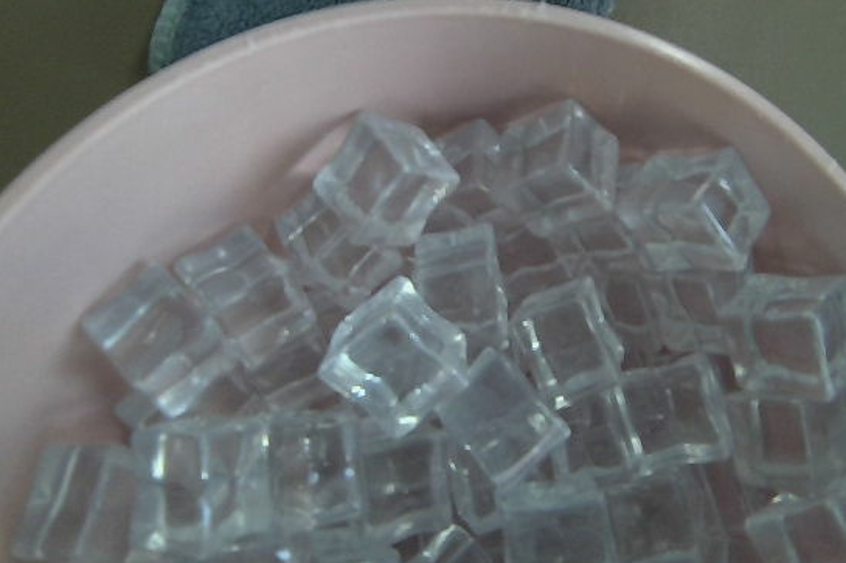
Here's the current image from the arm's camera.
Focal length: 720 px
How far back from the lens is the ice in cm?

16.7 cm

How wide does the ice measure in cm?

2.9 cm

